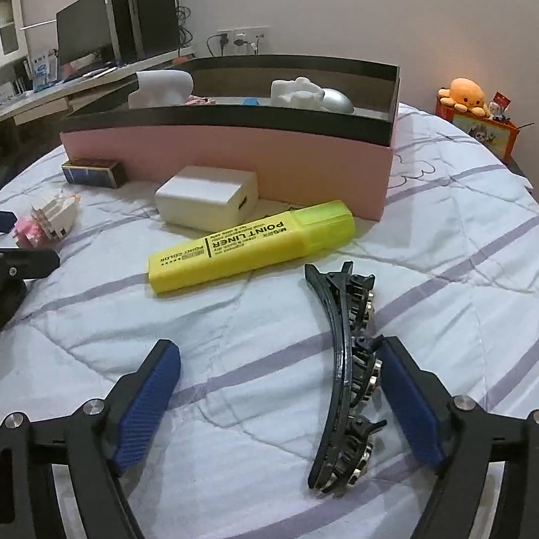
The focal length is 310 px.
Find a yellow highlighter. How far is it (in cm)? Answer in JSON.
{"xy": [290, 235], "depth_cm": 14.1}
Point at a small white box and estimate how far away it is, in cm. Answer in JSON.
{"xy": [207, 198], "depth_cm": 15.8}
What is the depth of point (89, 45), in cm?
105.0
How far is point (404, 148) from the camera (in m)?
0.235
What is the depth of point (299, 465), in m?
0.081
